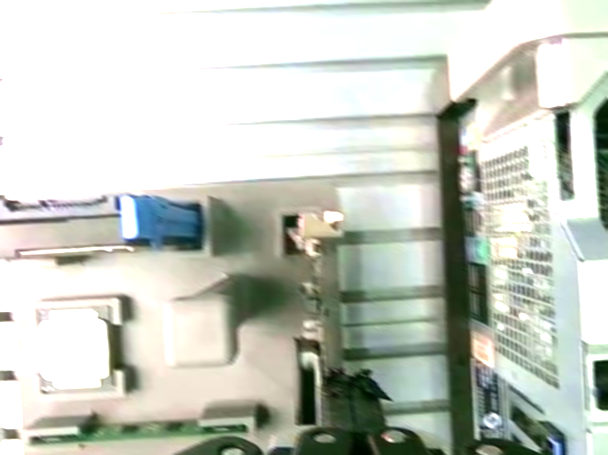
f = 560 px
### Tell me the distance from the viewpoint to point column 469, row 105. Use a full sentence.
Measured from the camera, point column 469, row 105 is 33.3 cm away.

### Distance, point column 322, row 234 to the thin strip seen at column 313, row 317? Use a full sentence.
The distance separating point column 322, row 234 and the thin strip seen at column 313, row 317 is roughly 6.9 cm.

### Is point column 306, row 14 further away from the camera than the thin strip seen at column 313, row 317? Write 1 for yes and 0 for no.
1

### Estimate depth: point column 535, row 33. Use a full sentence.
Relative to the camera, point column 535, row 33 sits at a depth of 21.8 cm.

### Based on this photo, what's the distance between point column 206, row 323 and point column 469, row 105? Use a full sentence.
The 3D distance between point column 206, row 323 and point column 469, row 105 comes to 20.6 cm.

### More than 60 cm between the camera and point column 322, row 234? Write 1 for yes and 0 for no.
0

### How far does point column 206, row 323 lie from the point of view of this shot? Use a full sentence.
In this image, the depth of point column 206, row 323 is roughly 23.6 cm.

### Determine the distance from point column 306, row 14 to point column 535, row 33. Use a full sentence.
Between point column 306, row 14 and point column 535, row 33, the distance is 20.2 cm.

